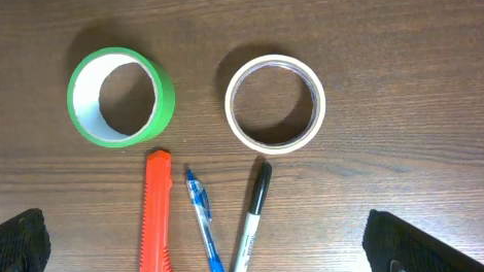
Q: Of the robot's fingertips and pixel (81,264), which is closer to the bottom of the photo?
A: Pixel (81,264)
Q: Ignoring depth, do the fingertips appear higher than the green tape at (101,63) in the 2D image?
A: No
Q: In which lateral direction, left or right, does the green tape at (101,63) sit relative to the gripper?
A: Left
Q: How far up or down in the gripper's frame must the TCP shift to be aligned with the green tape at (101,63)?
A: 0.025 meters down
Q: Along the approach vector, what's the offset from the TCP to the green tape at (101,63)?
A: Approximately 0.230 meters
